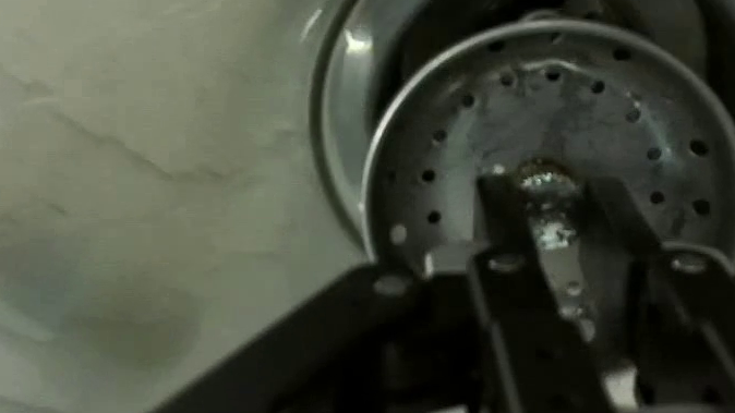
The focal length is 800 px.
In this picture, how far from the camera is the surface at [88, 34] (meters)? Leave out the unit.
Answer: 0.172
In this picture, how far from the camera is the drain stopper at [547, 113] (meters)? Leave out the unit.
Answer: 0.165
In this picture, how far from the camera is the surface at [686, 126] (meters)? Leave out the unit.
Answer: 0.160
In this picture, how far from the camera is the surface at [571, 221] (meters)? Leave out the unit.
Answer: 0.165
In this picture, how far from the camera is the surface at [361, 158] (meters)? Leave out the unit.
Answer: 0.183
